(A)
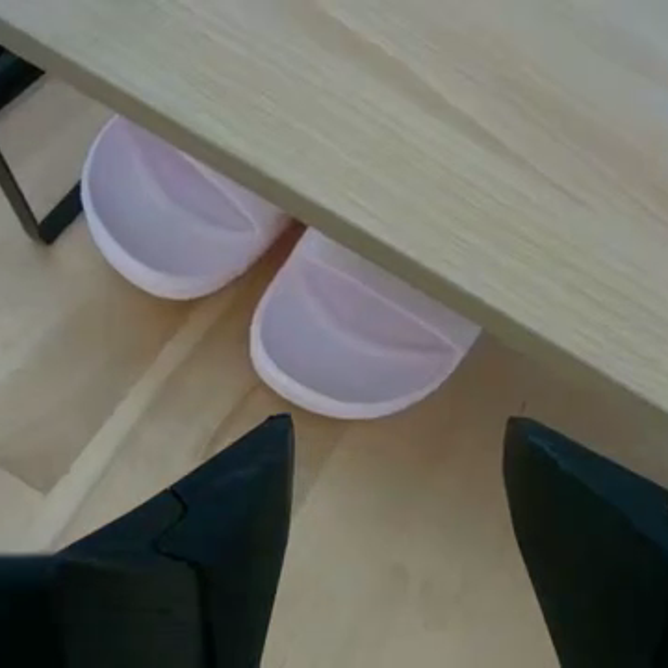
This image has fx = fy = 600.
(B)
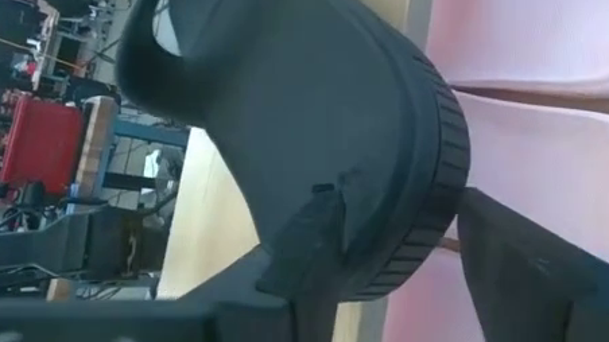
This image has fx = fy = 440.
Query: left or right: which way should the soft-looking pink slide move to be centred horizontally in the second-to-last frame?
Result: right
